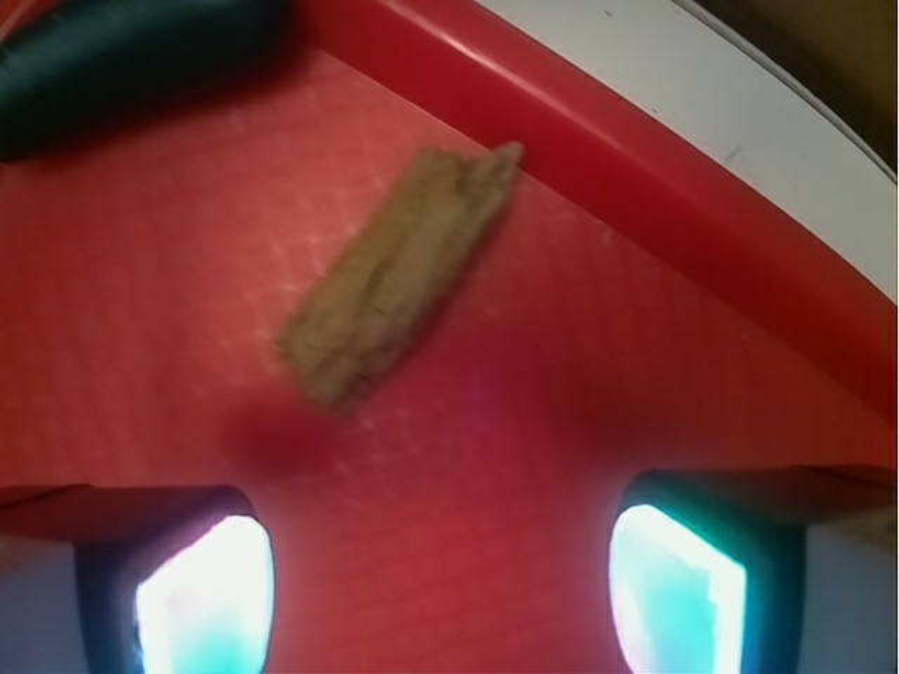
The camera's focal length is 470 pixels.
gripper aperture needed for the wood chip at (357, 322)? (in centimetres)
About 2.1 centimetres, judging by the image.
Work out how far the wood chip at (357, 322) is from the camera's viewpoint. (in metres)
0.091 metres or so.
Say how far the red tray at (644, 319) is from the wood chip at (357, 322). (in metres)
My estimate is 0.069 metres.
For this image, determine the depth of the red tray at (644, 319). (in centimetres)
It's about 11.1 centimetres away.
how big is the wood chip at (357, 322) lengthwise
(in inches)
Probably 2.5 inches.
